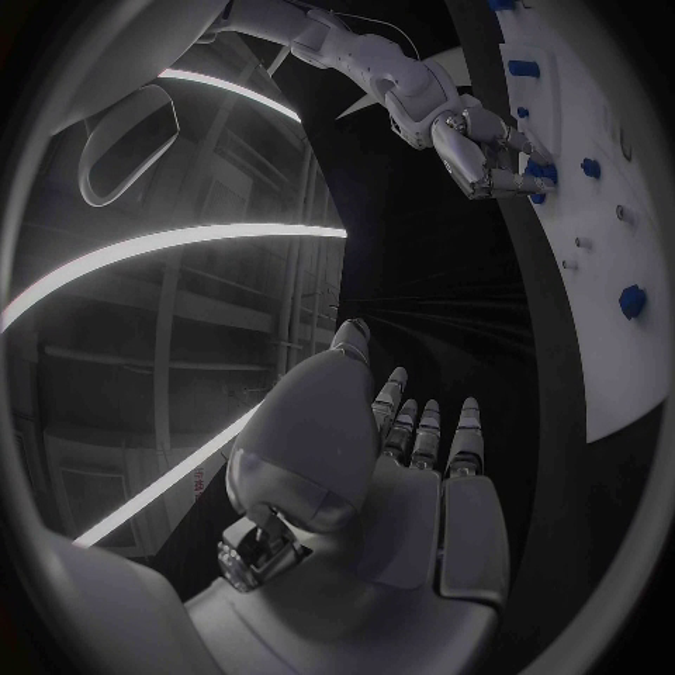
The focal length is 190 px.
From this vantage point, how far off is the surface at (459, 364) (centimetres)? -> 77.1 cm
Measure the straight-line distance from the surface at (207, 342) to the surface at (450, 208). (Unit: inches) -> 99.0 in
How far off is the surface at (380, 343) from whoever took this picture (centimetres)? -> 108.2 cm
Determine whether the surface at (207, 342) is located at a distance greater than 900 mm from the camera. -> yes
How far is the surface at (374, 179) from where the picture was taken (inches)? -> 48.8 in
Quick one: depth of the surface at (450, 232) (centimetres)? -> 107.8 cm
